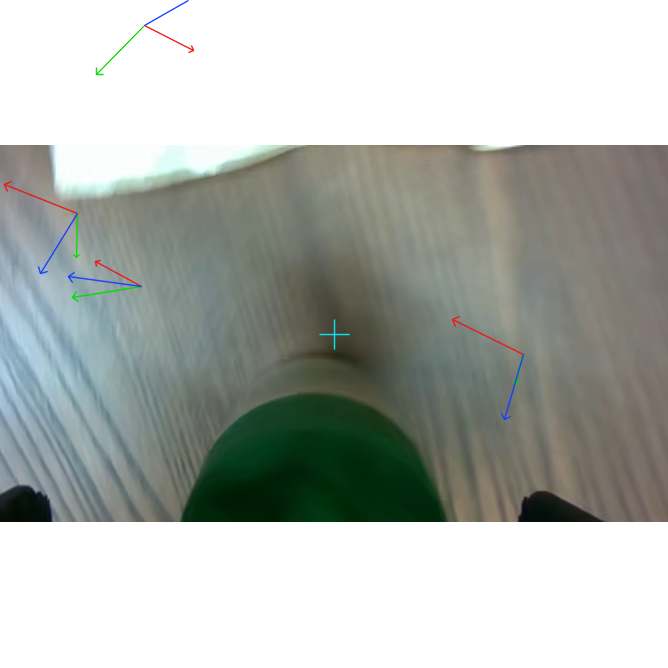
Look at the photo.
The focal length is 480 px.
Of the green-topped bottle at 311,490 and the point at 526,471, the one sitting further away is the point at 526,471.
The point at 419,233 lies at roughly one hundred eighty-eight millimetres from the camera.
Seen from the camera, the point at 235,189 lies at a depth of one hundred eighty-four millimetres.
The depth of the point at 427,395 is one hundred ninety-four millimetres.
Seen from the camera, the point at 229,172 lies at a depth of one hundred eighty-three millimetres.
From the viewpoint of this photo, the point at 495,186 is one hundred eighty-seven millimetres away.
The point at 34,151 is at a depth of one hundred eighty millimetres.
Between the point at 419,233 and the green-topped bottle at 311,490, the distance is one hundred eighteen millimetres.
